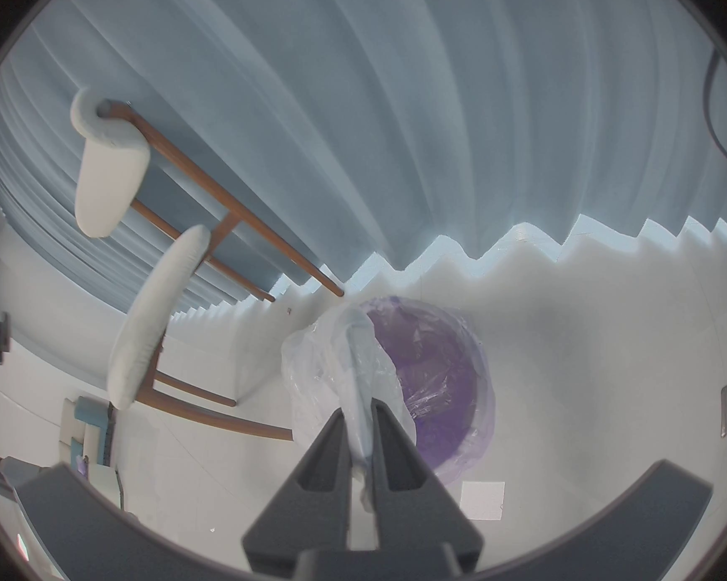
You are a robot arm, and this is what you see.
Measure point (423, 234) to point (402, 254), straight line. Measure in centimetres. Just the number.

7.9

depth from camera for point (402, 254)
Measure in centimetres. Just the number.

60.0

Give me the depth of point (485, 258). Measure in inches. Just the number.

20.9

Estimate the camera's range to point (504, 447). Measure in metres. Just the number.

0.305

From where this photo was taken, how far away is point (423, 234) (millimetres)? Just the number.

580

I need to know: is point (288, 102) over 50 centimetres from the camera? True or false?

false

